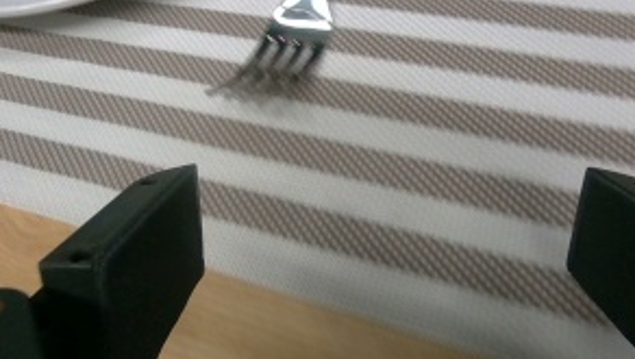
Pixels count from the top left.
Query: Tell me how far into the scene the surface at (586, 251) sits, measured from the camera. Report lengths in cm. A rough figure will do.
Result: Roughly 9cm from the viewpoint.
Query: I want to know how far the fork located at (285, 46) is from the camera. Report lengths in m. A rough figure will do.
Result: It's about 0.17m away.
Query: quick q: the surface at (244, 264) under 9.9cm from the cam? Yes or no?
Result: No.
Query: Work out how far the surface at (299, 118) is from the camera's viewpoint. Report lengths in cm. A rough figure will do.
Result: 15cm or so.
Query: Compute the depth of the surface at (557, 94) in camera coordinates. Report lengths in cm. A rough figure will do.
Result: 14cm, roughly.
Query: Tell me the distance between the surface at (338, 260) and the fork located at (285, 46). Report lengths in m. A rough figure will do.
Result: It comes to 0.08m.
